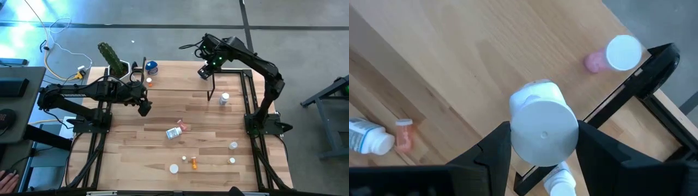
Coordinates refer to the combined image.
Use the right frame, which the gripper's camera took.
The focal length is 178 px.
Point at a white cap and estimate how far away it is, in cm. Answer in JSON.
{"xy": [543, 128], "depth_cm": 9.7}
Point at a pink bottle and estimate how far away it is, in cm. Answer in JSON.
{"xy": [615, 54], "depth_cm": 12.9}
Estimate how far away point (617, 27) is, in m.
0.188
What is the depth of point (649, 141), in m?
0.347
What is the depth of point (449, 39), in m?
0.192
